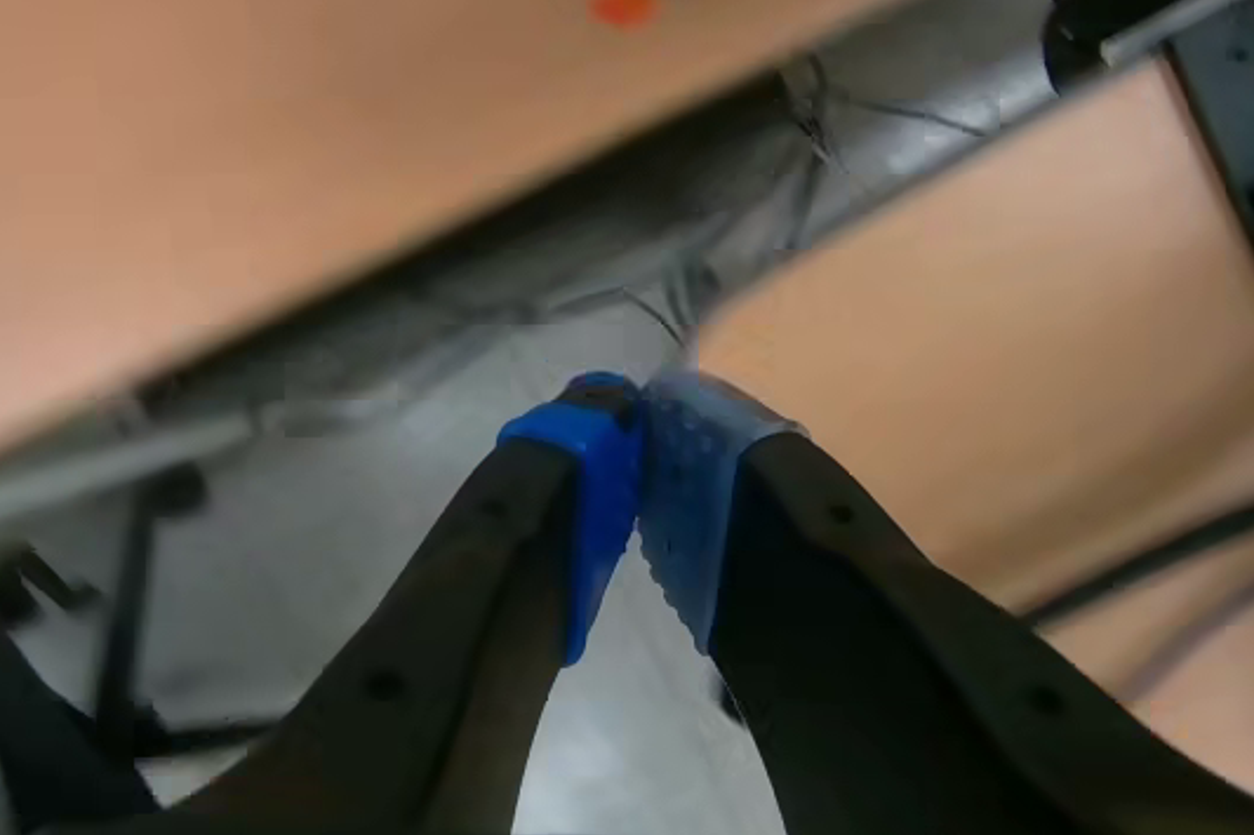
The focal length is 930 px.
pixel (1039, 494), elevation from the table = 3.3 centimetres
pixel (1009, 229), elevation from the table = 3.1 centimetres
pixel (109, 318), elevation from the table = 0.0 centimetres
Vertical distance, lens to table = 43.0 centimetres
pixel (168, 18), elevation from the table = 0.0 centimetres
